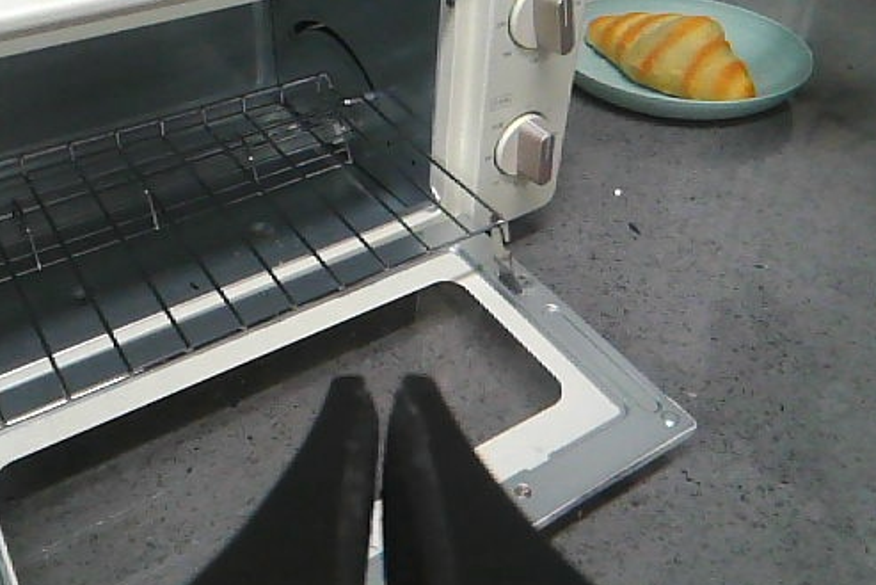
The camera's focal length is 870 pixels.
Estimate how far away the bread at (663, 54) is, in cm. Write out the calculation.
True size ≈ 11.0 cm
Opposite edges: (598, 50), (739, 59)
Size in the image = √((739 - 598)² + (59 - 50)²) = 141 px
Distance from the camera = focal length · true size / size in the image = 870 · 11.0 / 141 = 67.9 cm
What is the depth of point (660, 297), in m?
0.469
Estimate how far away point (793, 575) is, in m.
0.339
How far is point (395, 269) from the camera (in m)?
0.430
